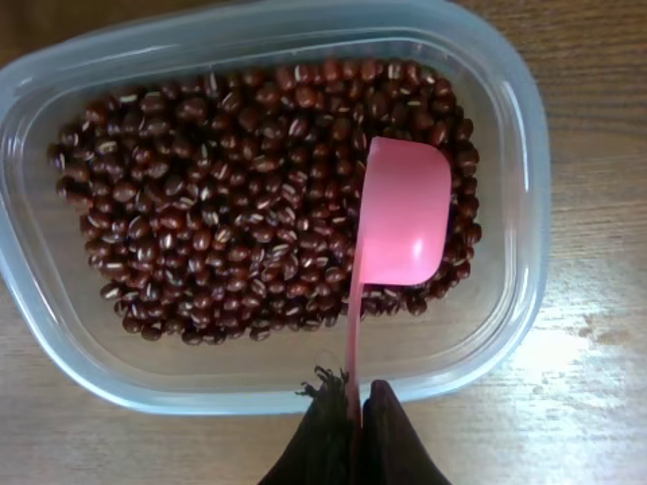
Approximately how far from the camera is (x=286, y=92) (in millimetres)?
137

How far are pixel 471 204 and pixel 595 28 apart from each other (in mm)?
86

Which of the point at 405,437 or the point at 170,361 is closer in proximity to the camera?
the point at 405,437

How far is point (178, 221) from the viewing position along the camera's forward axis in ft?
0.48

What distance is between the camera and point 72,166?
0.468ft

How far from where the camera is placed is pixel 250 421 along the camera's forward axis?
24.6 cm

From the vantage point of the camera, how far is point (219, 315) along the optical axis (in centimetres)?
16.6

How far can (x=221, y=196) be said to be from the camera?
0.484ft

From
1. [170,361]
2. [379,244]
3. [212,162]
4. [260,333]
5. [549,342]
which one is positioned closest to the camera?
[379,244]

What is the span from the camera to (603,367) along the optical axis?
0.670 feet

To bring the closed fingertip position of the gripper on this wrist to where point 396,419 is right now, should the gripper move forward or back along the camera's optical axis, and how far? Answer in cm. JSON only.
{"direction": "back", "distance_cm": 2.2}

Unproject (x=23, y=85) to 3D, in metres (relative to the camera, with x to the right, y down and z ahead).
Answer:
(-0.077, -0.041, 0.120)

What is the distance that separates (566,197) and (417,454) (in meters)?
0.16

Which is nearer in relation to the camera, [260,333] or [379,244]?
[379,244]

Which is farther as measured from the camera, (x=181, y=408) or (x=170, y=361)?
(x=170, y=361)

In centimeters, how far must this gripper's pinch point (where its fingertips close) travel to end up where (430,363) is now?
13.3

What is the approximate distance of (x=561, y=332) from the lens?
0.20 meters

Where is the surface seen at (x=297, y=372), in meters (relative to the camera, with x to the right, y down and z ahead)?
(-0.013, 0.068, 0.230)

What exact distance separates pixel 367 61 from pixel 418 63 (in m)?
0.02

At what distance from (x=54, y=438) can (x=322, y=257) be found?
0.742 ft

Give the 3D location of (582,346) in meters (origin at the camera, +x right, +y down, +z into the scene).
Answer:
(0.127, 0.051, 0.202)

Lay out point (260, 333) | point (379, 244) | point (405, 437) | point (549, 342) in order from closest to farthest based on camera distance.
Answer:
point (405, 437) < point (379, 244) < point (260, 333) < point (549, 342)

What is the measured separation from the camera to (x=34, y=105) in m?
0.13

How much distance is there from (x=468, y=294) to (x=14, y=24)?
22.5 centimetres

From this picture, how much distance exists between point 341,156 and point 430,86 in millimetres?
37

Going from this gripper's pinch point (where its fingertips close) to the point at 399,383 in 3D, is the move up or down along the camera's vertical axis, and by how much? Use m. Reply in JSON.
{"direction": "down", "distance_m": 0.037}

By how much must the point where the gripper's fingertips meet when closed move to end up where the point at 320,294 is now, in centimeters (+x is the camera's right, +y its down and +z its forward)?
(-0.9, -1.6, 6.5)
